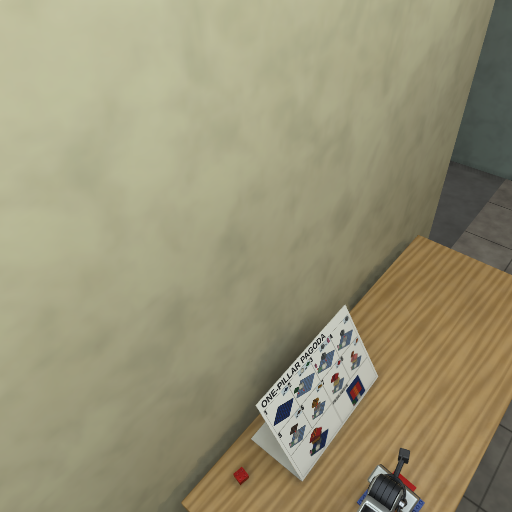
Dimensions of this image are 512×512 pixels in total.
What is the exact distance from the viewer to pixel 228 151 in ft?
2.662

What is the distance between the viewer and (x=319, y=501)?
1215 millimetres

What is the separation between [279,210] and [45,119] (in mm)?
595

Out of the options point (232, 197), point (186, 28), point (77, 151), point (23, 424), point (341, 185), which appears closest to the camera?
point (77, 151)

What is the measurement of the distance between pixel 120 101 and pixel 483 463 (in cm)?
211.7

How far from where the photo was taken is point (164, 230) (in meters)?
0.773

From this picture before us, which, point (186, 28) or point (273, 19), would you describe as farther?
point (273, 19)

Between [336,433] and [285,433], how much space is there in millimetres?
214

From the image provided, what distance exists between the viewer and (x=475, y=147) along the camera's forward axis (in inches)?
134.62

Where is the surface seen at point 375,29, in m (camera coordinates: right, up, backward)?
(0.273, 0.517, -1.016)

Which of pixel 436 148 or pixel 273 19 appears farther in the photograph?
pixel 436 148

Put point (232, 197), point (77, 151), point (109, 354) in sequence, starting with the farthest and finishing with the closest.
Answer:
point (232, 197) > point (109, 354) > point (77, 151)

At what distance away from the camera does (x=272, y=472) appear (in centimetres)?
127.7

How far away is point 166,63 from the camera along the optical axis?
62.8cm

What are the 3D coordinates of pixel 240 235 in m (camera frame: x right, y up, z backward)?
(-0.033, 0.044, -0.960)

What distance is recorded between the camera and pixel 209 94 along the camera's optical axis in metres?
0.716

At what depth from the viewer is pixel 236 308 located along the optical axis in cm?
108.6

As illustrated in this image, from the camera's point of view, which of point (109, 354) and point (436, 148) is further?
point (436, 148)

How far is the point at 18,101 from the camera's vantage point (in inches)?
19.72

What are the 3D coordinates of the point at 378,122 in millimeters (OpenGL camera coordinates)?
(342, 373, -1242)

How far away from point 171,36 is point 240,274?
54.7 cm

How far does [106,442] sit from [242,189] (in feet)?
1.930

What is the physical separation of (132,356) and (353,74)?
78.7cm
